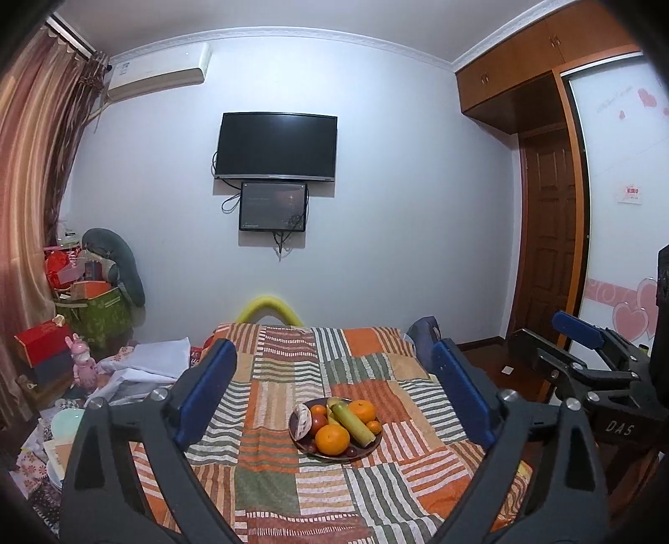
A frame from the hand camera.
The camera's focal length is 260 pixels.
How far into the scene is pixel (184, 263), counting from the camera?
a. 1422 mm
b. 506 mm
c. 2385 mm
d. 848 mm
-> a
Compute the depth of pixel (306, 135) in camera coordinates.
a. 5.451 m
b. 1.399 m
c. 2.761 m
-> b
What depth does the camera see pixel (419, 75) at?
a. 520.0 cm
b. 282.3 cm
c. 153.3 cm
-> c
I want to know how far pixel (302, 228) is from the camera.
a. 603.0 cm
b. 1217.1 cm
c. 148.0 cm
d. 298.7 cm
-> c
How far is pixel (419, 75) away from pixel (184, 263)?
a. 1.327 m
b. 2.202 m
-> b
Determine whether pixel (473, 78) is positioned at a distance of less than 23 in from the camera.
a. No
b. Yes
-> a
